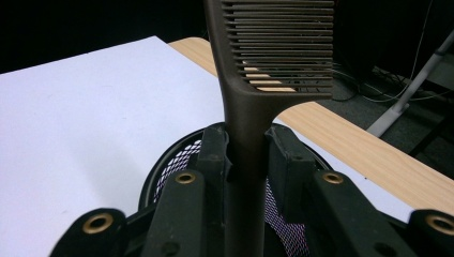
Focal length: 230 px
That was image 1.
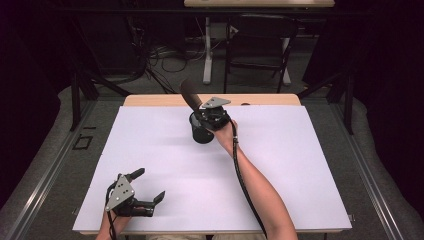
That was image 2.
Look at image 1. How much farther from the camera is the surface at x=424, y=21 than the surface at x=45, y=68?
90.5 centimetres

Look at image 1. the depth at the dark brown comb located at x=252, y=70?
8.7 centimetres

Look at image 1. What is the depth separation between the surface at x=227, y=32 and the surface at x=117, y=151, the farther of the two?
14.9 centimetres

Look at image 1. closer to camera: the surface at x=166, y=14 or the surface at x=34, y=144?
the surface at x=34, y=144

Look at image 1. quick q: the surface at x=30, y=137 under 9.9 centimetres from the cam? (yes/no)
no

